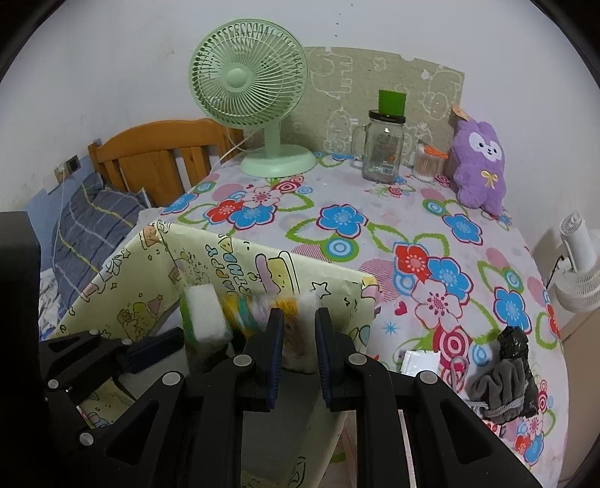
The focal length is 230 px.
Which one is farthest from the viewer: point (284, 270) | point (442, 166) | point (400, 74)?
point (442, 166)

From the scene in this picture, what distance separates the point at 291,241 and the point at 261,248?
15.5cm

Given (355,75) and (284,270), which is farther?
(355,75)

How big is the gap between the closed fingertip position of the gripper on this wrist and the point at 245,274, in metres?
0.058

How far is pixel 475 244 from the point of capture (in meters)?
0.290

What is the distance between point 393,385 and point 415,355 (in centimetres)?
12.4

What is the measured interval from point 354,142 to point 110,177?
1145 mm

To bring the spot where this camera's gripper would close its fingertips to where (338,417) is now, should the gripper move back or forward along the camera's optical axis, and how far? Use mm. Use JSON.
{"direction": "back", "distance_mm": 48}

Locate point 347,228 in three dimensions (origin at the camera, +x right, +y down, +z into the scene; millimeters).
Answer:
(70, -41, 320)

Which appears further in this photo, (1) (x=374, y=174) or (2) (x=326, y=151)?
(2) (x=326, y=151)

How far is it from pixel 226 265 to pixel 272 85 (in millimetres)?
302

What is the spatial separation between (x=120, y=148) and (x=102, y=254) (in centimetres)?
46.8

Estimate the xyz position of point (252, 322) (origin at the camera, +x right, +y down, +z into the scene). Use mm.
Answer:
(-31, 44, 151)

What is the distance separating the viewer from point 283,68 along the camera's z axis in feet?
0.875

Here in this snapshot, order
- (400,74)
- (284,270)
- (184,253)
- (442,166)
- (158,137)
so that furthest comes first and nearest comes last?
1. (158,137)
2. (442,166)
3. (400,74)
4. (184,253)
5. (284,270)

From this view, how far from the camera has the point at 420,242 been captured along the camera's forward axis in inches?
11.63

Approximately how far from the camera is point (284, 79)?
28.2 cm

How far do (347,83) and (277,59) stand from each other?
0.238 m

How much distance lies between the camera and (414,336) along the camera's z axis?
7.80 inches

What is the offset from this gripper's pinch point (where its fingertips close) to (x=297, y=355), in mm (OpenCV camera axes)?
(-2, 36, 32)

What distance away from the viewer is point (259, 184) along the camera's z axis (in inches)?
16.73

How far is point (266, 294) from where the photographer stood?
0.546 ft

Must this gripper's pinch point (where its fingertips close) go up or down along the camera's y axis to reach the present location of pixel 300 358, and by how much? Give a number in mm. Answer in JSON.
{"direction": "down", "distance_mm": 39}

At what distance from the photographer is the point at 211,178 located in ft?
1.519

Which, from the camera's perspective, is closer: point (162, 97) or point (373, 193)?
point (373, 193)

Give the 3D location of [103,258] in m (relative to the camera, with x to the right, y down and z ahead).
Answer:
(-0.677, 0.003, 0.593)

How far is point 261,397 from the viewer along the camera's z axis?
0.065 meters
